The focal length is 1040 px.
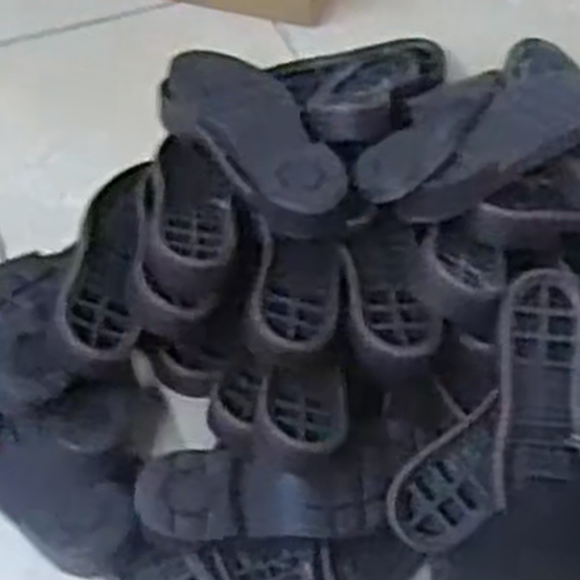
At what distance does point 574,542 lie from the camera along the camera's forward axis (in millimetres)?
832

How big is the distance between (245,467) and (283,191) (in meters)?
0.241

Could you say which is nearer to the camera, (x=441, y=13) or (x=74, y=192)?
(x=74, y=192)

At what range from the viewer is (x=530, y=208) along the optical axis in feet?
3.048

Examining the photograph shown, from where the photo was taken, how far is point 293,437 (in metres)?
0.822

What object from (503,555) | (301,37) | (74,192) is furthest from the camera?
(301,37)

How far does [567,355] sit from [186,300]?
0.323m

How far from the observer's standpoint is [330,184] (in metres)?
0.911

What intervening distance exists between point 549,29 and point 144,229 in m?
0.636

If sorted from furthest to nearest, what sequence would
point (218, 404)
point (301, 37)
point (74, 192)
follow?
point (301, 37)
point (74, 192)
point (218, 404)

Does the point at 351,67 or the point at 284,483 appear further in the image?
the point at 351,67

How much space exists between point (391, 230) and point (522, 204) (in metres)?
0.132

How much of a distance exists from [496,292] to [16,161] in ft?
1.826

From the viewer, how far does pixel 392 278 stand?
877 mm

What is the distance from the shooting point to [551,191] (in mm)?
928

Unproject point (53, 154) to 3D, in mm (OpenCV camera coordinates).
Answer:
(-258, -148, 1130)

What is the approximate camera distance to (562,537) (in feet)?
2.733

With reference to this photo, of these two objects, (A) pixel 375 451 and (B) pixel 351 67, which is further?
(B) pixel 351 67

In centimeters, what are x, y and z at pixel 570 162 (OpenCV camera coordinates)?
(25.4, -11.6, 93.4)

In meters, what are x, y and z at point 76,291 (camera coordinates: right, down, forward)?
(-0.180, 0.001, 0.879)

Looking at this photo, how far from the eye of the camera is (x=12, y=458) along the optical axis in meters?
0.889

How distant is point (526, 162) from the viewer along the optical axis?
2.866 feet

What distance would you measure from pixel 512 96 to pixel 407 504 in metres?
0.392
